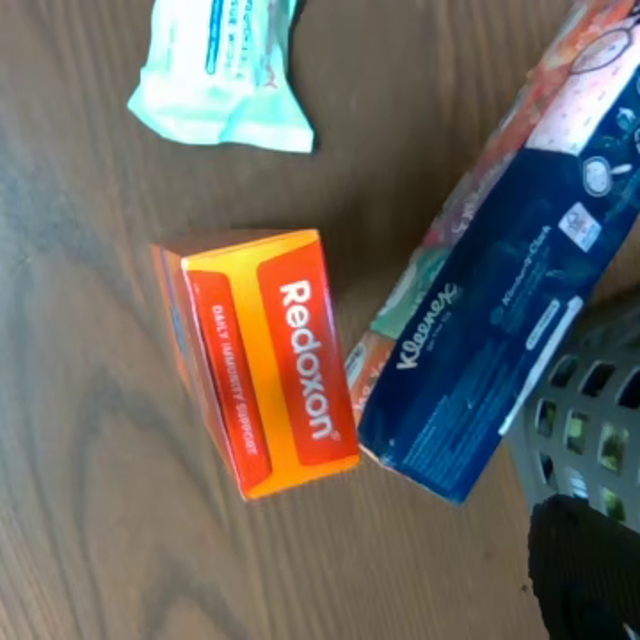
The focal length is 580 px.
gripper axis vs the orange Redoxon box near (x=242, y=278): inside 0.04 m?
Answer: yes
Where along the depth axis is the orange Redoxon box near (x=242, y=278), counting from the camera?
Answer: 0.148 m
